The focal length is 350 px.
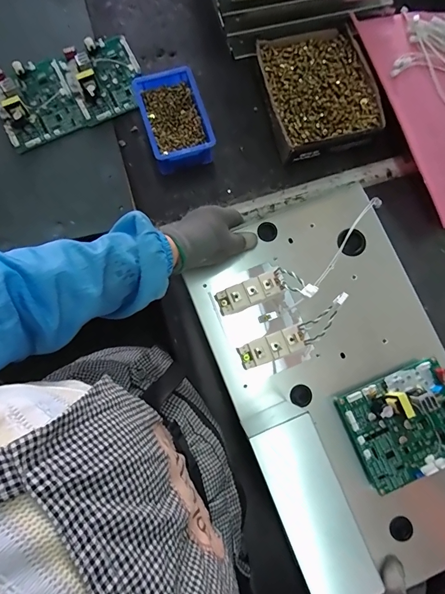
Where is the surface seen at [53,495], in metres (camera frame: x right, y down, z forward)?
(-0.087, 0.102, 0.180)

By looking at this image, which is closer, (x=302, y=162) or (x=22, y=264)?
(x=22, y=264)

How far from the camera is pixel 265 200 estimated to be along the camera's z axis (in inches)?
23.31

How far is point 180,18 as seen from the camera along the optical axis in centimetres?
65.3

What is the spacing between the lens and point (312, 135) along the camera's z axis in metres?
0.590

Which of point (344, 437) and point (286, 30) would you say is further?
point (286, 30)

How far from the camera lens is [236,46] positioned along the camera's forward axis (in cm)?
61.5

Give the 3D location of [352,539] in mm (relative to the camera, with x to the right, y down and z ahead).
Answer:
(145, 270, 389)

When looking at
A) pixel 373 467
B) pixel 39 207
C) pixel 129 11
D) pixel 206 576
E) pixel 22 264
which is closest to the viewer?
pixel 206 576

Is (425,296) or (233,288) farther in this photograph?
(425,296)

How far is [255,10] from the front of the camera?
1.861 ft

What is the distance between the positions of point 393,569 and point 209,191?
589 millimetres

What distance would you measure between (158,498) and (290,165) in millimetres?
535

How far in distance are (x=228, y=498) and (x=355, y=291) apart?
1.062 feet

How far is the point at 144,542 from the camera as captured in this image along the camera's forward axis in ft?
0.675

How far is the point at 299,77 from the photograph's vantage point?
596 millimetres

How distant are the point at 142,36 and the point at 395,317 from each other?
2.149 feet

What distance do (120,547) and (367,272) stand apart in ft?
1.480

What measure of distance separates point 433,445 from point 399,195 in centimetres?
39.9

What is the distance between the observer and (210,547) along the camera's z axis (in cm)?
26.8

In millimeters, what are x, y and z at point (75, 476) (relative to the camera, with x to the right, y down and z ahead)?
(-81, 99, 192)

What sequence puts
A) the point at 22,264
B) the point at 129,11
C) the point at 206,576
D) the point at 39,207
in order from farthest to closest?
the point at 129,11 → the point at 39,207 → the point at 22,264 → the point at 206,576

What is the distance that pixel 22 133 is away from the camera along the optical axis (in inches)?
23.01
